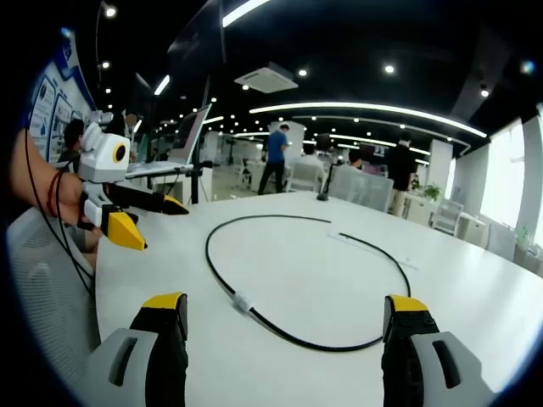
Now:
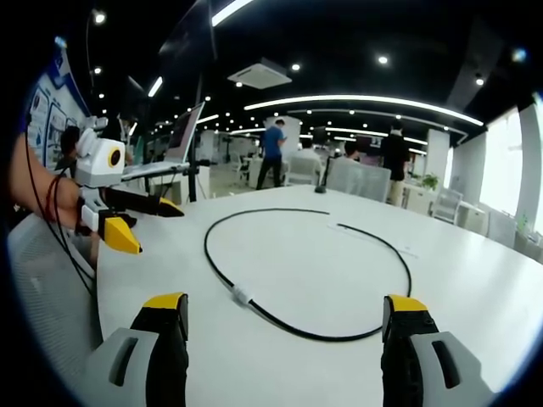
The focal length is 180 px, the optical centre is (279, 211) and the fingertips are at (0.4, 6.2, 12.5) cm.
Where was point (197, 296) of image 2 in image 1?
[197, 300]
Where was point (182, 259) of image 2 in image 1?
[183, 261]
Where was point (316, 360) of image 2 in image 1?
[314, 369]
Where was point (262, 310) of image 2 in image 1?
[263, 319]
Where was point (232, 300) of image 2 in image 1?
[233, 307]
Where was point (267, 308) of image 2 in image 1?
[267, 316]
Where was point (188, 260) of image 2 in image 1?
[189, 263]
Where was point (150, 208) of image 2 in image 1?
[154, 205]
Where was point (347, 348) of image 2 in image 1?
[346, 359]
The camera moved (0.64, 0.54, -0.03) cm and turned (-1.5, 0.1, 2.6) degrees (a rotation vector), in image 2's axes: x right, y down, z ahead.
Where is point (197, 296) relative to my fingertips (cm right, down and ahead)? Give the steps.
In image 1: (197, 300)
Lens distortion: too large to triangulate
Depth ≈ 22.0 cm
Right of the camera ≈ -11.9 cm
Down from the camera ≈ 12.3 cm
Offset = (right, down, depth) − fingertips = (-11.9, 12.3, 22.0) − (0.4, 6.2, 12.5) = (-12.3, 6.1, 9.5) cm
Between the fingers? no
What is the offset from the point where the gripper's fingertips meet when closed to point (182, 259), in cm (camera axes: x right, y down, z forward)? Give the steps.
In image 1: (183, 261)
Lens distortion: too large to triangulate
Depth ≈ 29.8 cm
Right of the camera ≈ -18.4 cm
Down from the camera ≈ 9.2 cm
Offset = (right, down, depth) − fingertips = (-18.4, 9.2, 29.8) − (0.4, 6.2, 12.5) = (-18.8, 3.0, 17.3) cm
Between the fingers? no
